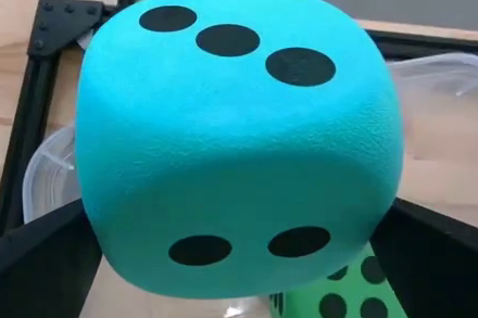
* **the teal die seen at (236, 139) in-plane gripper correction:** Left 0.2 inches, then up 1.3 inches.
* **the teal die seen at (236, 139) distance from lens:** 2.7 inches.
